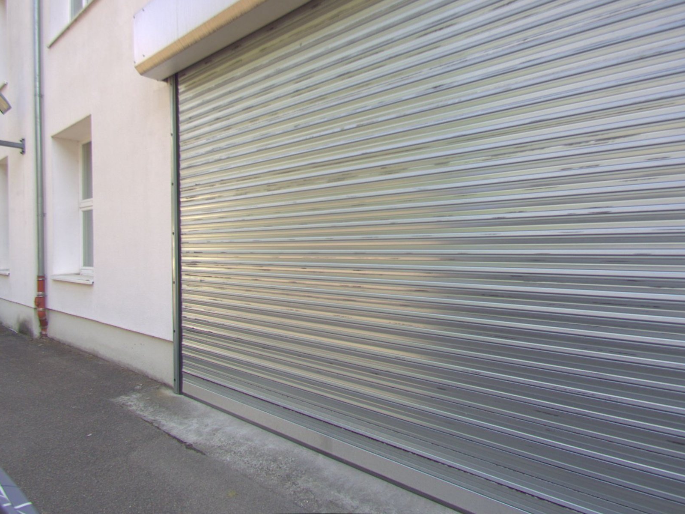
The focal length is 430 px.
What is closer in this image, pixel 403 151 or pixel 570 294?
pixel 570 294

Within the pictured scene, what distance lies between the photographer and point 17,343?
695 cm

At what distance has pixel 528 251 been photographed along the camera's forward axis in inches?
85.9

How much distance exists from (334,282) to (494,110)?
56.8 inches

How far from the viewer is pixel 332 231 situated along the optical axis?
298cm

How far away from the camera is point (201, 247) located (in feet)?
13.3

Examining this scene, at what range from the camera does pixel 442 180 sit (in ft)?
8.17

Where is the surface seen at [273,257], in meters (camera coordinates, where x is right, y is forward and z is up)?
(-0.55, 3.40, 0.00)

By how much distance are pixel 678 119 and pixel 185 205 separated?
3.83 metres

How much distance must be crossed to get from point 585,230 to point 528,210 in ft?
0.87

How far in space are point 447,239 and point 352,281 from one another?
0.75 metres

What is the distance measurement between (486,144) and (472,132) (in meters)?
0.10

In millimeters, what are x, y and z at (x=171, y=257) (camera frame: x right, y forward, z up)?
(-1768, 4353, -7)

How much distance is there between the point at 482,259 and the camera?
232 centimetres

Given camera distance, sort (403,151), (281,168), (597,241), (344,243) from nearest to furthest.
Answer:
(597,241) < (403,151) < (344,243) < (281,168)

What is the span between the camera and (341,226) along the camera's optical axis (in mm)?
2922

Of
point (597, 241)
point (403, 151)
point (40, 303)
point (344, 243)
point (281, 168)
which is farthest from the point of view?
point (40, 303)

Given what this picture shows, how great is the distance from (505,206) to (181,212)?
3195 millimetres

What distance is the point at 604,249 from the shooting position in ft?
6.50

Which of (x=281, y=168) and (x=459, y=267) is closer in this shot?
(x=459, y=267)

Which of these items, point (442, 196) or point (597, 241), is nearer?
point (597, 241)

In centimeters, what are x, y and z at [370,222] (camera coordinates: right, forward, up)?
(18, 279, 21)

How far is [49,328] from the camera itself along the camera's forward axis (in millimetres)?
7145
